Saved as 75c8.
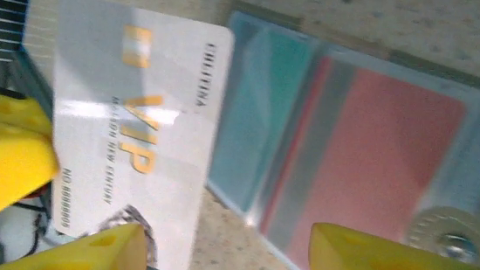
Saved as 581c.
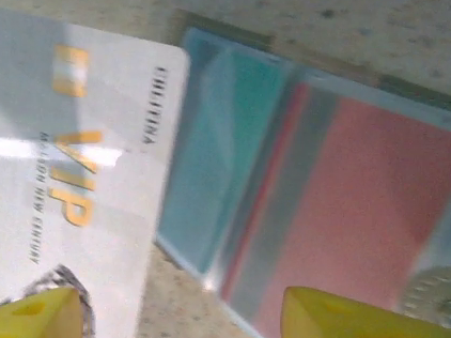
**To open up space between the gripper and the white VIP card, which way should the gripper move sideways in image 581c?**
Right

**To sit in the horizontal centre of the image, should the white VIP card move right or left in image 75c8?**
Right

